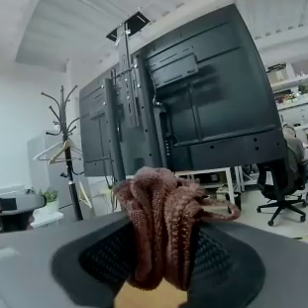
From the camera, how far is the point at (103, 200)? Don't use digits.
Two thousand one hundred sixty-four millimetres.
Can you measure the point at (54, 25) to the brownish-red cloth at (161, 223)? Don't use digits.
Two thousand four hundred ninety-nine millimetres.
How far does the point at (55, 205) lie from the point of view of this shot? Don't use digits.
One thousand seventy-three millimetres.
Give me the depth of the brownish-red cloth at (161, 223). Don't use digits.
Ninety-one millimetres.
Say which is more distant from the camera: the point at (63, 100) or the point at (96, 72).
The point at (96, 72).
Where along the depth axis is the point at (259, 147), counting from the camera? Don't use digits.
Four hundred thirty-four millimetres.
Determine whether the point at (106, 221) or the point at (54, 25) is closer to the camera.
The point at (106, 221).
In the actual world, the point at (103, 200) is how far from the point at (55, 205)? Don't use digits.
One thousand one hundred twenty-six millimetres.
